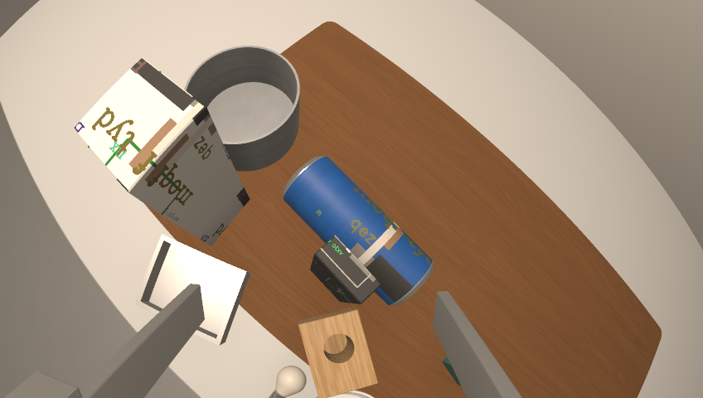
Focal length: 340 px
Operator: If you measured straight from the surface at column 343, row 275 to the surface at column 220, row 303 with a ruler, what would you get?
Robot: About 15 centimetres.
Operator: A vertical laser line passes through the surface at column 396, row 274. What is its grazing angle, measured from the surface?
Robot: About 69°.
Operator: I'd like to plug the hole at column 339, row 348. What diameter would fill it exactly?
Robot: About 2 centimetres.
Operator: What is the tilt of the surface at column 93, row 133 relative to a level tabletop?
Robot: About 0°.
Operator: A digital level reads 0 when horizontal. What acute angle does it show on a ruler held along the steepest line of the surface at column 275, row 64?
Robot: About 90°.
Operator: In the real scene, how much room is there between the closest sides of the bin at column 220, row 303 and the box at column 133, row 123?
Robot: About 1 centimetre.
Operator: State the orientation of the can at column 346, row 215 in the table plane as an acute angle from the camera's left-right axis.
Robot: About 44°.
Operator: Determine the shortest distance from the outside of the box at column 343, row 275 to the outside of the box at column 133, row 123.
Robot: About 8 centimetres.
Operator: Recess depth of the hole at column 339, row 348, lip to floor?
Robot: About 4 centimetres.
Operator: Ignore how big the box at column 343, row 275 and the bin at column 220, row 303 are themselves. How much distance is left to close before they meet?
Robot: About 5 centimetres.
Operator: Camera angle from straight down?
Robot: About 18°.
